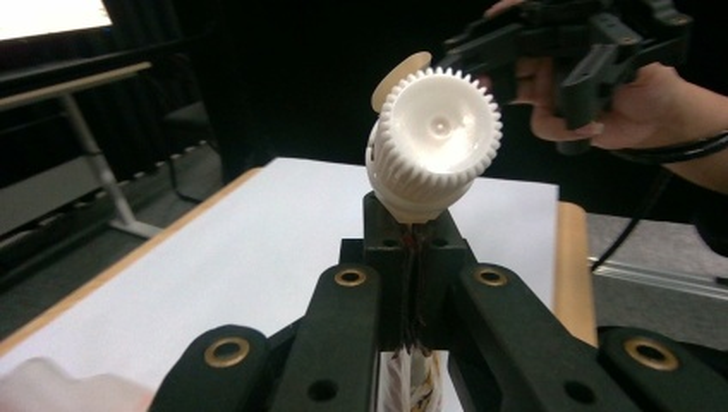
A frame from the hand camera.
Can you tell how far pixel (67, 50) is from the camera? 168.7 cm, roughly.
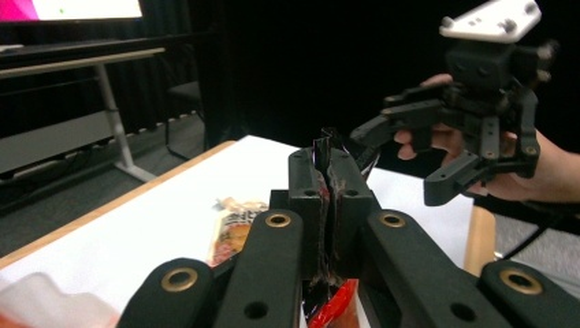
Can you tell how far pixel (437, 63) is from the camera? 100.0 cm, roughly.
